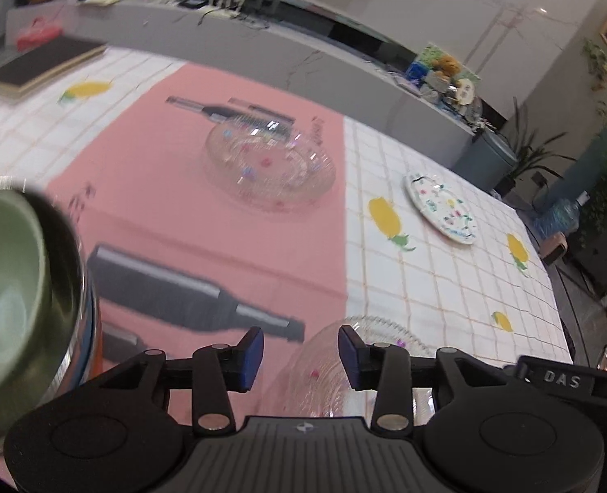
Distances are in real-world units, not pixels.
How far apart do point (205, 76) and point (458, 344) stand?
0.51m

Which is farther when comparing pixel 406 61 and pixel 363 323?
pixel 406 61

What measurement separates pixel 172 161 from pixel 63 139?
0.452 feet

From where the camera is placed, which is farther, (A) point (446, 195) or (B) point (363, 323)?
(A) point (446, 195)

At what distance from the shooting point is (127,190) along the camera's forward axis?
23.5 centimetres

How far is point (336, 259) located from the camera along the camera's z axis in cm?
28.2

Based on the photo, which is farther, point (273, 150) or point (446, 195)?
point (446, 195)

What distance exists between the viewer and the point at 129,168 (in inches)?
9.89

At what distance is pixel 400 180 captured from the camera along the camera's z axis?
0.43 meters

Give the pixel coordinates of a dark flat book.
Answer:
[45,65]

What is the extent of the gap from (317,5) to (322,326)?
163.4cm

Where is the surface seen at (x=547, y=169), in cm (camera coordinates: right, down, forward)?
(140.0, -46.4, 130.0)

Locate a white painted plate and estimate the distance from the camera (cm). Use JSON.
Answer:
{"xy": [442, 208], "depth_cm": 42.5}

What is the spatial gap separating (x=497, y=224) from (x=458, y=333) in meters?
0.34

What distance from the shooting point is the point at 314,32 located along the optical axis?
1.35 metres

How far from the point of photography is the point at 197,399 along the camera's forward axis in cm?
6.6

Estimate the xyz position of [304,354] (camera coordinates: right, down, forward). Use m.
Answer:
(0.000, 0.078, 0.212)

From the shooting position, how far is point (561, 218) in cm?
170.8

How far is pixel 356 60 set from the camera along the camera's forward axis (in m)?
1.33
